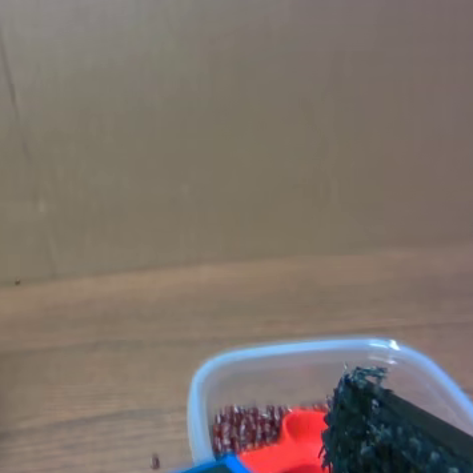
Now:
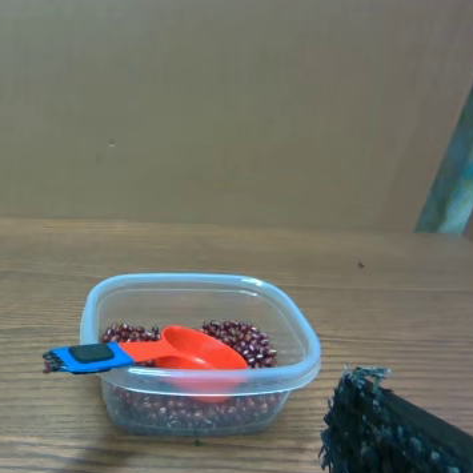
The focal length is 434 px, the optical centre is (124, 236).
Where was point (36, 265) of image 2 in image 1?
[125, 331]
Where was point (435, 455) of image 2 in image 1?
on the gripper
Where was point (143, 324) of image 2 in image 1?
[255, 404]
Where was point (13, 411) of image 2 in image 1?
out of view
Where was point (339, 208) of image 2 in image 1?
[459, 216]
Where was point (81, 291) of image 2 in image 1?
[178, 358]
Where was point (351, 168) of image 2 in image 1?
[467, 169]
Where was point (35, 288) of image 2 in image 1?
[128, 359]
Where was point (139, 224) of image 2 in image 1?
[226, 266]
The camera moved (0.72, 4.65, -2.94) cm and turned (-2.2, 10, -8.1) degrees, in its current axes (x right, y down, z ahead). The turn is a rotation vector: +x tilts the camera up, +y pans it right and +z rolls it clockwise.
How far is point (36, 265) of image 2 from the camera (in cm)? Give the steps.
Match in image 1: (125, 331)
Lens distortion: small
Corrected for the turn = (125, 331) rotated by (2.2, -10, 8.1) degrees = (37, 309)
Shift in y = 309 - 265 = 44 px
Pixels from centre = 309 - 236 = 73 px
Depth = (focal length * move down - pixels from centre * move ahead) / shift = (434 * 4.65 - 73 * (-2.94)) / 44 = (2018.1 - (-214.62)) / 44 = 2232.72 / 44 = 50.7 cm
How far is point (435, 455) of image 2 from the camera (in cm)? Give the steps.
Match in image 1: it moves with the camera, so can't triangulate
Depth by eye: about 6.5 cm
